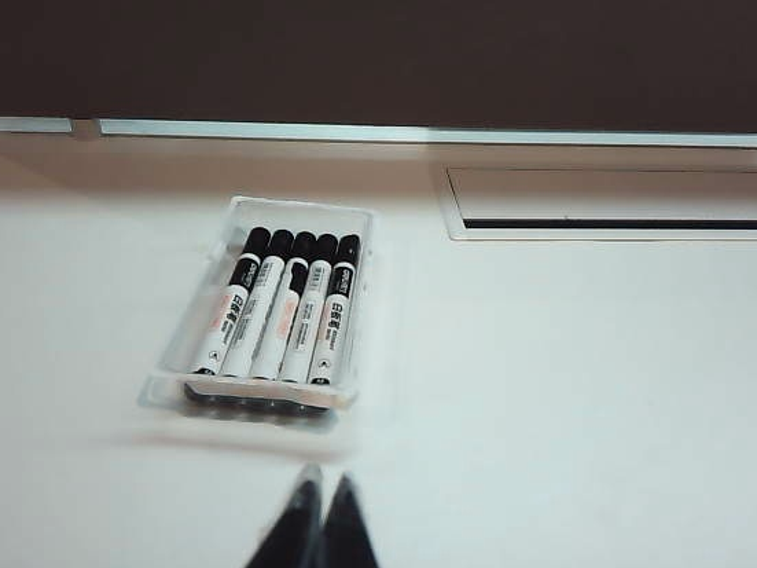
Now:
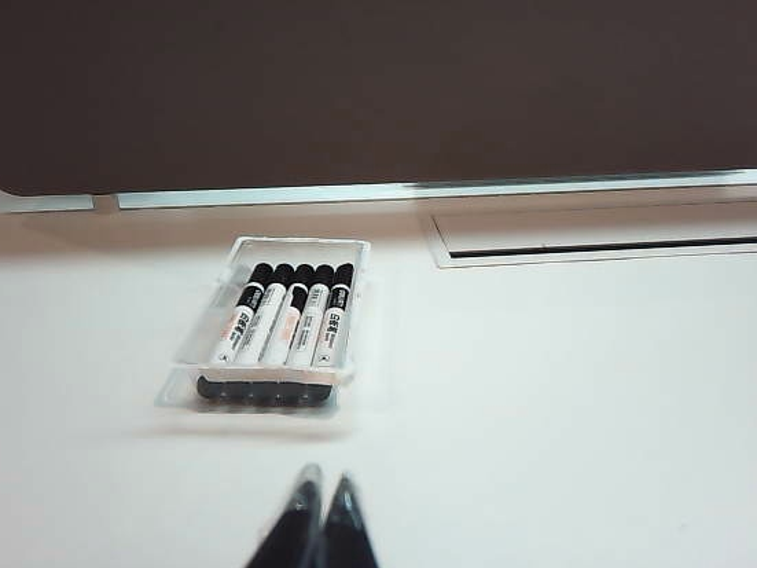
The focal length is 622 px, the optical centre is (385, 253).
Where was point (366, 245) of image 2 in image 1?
[374, 215]
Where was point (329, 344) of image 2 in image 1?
[330, 344]
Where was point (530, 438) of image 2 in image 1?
[543, 472]
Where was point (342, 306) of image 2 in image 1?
[346, 292]
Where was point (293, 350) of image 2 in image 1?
[290, 349]
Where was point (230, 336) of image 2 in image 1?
[221, 326]
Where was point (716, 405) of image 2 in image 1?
[741, 440]
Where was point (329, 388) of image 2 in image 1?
[328, 408]
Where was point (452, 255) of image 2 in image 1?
[467, 223]
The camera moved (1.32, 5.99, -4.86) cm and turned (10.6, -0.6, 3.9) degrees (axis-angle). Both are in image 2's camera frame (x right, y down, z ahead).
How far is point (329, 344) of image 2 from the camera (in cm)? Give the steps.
Same point in image 1: (330, 344)
Lens distortion: small
With the camera's turn undone = (330, 344) rotated by (-10.6, 0.6, -3.9) degrees = (345, 470)
Parallax in y = 470 - 344 = 126 px
Pixels from centre = 470 - 253 = 217 px
Depth = (focal length · move down - pixels from centre · move ahead) / parallax = (622 · 5.99 - 217 · (-4.86)) / 126 = (3725.78 - (-1054.62)) / 126 = 4780.4 / 126 = 37.9 cm
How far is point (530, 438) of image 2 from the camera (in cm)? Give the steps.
Same point in image 1: (543, 472)
Lens distortion: small
With the camera's turn undone = (543, 472) rotated by (-10.6, 0.6, -3.9) degrees = (584, 600)
Parallax in y = 600 - 438 = 162 px
Pixels from centre = 600 - 253 = 347 px
Depth = (focal length · move down - pixels from centre · move ahead) / parallax = (622 · 5.99 - 347 · (-4.86)) / 162 = (3725.78 - (-1686.42)) / 162 = 5412.2 / 162 = 33.4 cm
